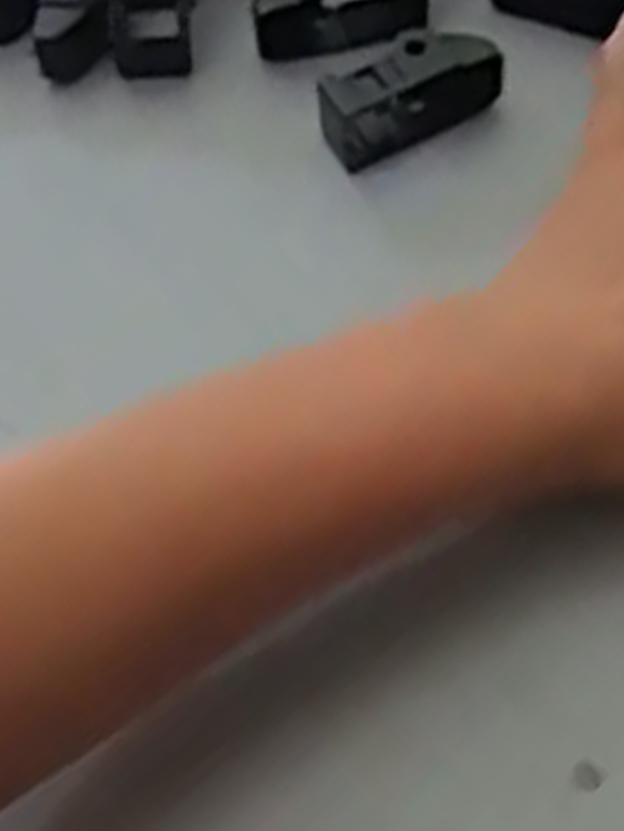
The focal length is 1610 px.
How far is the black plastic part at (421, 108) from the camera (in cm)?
42.9
